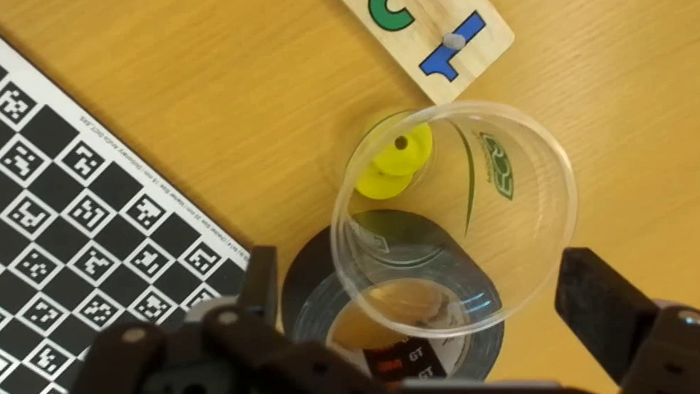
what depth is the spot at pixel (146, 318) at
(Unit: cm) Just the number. 28.8
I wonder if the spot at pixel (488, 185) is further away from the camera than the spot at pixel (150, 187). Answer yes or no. Yes
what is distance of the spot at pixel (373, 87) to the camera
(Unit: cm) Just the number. 28.2
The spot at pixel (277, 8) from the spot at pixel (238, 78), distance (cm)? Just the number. 3.9
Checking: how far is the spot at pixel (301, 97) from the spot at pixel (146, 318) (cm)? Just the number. 15.0
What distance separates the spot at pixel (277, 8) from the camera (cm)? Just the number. 25.8
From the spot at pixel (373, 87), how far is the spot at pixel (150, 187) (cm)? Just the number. 12.9
